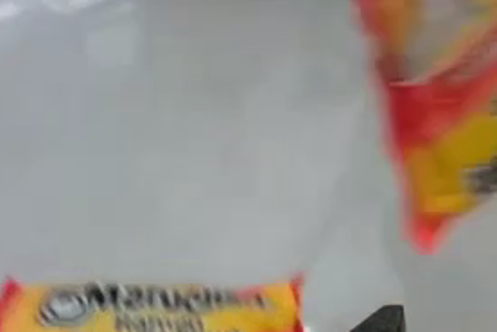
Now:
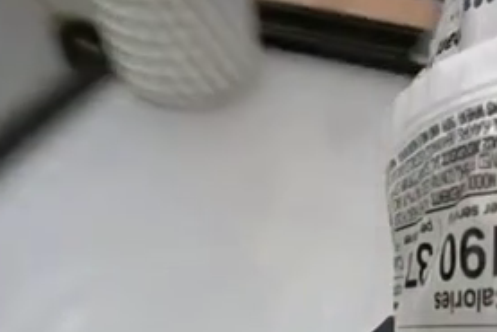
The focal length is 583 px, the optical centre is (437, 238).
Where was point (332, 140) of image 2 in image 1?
[336, 45]
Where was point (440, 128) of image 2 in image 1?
moved
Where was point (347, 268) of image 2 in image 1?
[332, 152]
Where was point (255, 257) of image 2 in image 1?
[243, 117]
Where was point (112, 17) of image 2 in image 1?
out of view
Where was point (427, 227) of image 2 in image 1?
moved
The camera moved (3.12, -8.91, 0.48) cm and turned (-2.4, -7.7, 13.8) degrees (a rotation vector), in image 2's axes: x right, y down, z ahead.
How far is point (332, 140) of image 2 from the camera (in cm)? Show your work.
Same point in image 1: (336, 45)
Lens distortion: small
With the camera's turn undone = (336, 45) rotated by (2.4, 7.7, -13.8) degrees = (368, 42)
Shift in y = 42 − 140 = -98 px
Pixels from centre = 42 − 238 = -196 px
Depth = (focal length × move down − pixels from centre × move ahead) / shift = (583 × (-8.91) − (-196) × 0.48) / (-98) = (-5194.53 − (-94.08)) / (-98) = -5100.45 / (-98) = 52.0 cm
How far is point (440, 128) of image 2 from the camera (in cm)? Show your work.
Same point in image 1: it moved, so can't triangulate
Depth by eye ≈ 7.5 cm
